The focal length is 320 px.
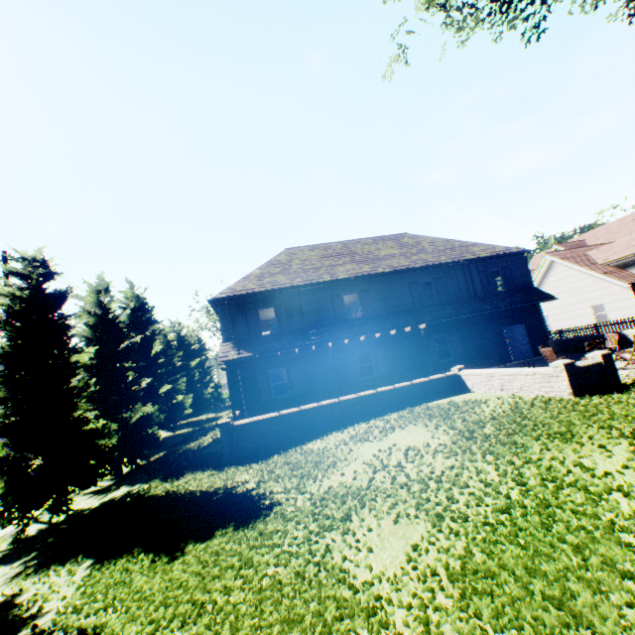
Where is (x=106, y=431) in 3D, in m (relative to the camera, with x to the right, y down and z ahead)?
(-8.87, 4.78, 13.36)

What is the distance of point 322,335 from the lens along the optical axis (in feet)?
56.8

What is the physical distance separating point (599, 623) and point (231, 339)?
16366 mm

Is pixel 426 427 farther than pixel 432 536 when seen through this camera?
Yes

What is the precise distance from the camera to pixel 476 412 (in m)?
9.65

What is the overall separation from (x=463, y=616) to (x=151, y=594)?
4.95 m

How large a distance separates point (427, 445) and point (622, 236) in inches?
1564

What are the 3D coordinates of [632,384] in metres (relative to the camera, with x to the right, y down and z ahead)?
(8.81, 1.87, 8.88)

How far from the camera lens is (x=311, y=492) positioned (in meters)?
7.00

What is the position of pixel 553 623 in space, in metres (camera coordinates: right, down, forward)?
(1.99, 2.58, 2.68)

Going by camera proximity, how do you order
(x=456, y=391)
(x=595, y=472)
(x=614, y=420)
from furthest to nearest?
(x=456, y=391) → (x=614, y=420) → (x=595, y=472)

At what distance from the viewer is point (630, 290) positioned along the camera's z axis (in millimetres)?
22562

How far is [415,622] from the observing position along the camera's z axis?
3135 mm

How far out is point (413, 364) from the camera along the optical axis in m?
18.8

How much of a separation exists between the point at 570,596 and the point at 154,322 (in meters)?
26.2

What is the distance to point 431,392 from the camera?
1338 centimetres

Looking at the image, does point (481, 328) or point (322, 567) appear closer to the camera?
point (322, 567)

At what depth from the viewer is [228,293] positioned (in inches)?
699

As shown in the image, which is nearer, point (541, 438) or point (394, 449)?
point (541, 438)

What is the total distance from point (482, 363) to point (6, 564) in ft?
69.3

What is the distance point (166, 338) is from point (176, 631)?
27.6m

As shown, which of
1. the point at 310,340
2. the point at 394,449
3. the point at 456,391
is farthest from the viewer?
the point at 310,340

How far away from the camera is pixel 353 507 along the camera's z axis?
576cm
